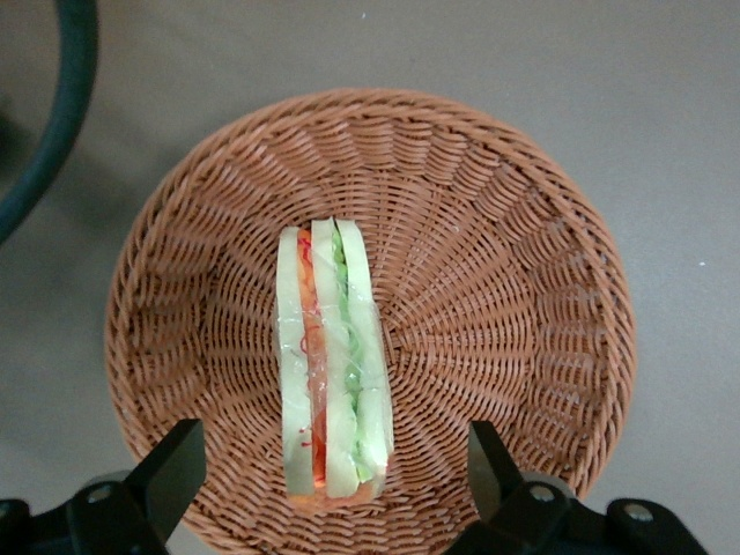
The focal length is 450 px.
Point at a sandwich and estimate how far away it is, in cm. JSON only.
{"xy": [331, 370], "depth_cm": 20.8}
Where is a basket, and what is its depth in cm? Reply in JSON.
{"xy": [509, 266], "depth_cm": 28.0}
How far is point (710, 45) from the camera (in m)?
0.273
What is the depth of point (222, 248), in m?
0.285
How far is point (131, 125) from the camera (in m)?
0.287
